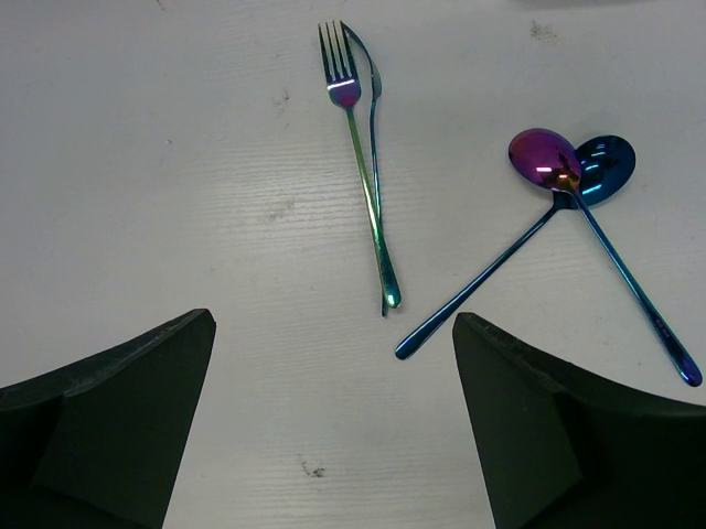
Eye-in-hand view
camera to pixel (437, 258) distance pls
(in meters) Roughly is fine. 0.31 m.
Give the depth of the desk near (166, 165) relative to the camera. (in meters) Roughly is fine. 0.33 m.
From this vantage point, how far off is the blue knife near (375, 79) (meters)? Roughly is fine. 0.32 m.
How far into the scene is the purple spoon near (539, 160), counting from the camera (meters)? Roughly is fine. 0.29 m.
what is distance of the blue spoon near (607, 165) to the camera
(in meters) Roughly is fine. 0.28 m.
